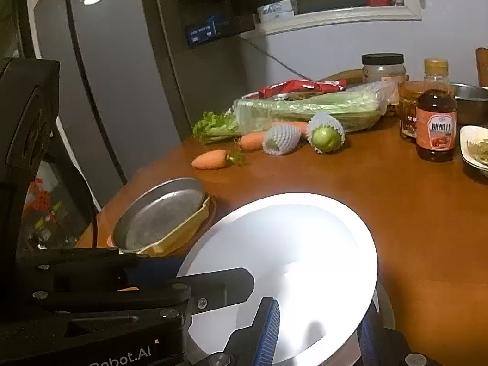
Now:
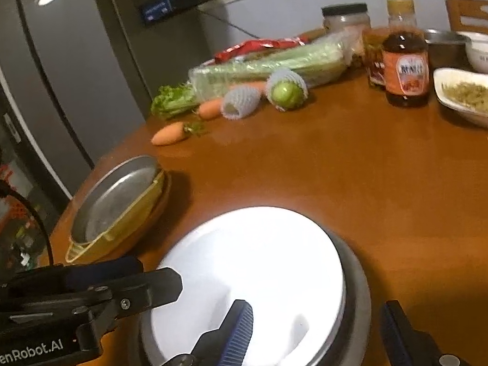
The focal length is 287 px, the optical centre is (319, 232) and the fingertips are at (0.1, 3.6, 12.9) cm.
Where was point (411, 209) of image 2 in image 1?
[430, 257]
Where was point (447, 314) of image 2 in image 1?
[452, 348]
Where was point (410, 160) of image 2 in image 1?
[432, 212]
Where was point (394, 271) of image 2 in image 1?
[410, 309]
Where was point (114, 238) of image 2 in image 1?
[162, 250]
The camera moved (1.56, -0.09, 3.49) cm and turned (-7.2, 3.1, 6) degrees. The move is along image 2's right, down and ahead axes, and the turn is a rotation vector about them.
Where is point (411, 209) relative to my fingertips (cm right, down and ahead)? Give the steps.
In image 1: (430, 257)
Lens distortion: small
Corrected for the turn = (430, 257) rotated by (7.2, -3.1, -6) degrees = (413, 210)
Disparity in x = 413 - 411 = 2 px, too small to triangulate
Estimated depth ≈ 22.7 cm
Right of the camera ≈ 7.6 cm
Down from the camera ≈ -1.8 cm
From the fingertips = (right, down, depth) - fingertips = (7.6, -1.8, 22.7) - (0.1, 3.6, 12.9) = (7.5, -5.4, 9.8) cm
Would the fingertips close on that exact spot? no
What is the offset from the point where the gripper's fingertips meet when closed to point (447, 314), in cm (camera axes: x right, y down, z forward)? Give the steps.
In image 1: (452, 348)
Lens distortion: too large to triangulate
Estimated depth ≈ 16.3 cm
Right of the camera ≈ 8.1 cm
Down from the camera ≈ 5.2 cm
From the fingertips = (right, down, depth) - fingertips = (8.1, 5.2, 16.3) - (0.1, 3.6, 12.9) = (8.0, 1.6, 3.4) cm
Would the fingertips close on that exact spot? no
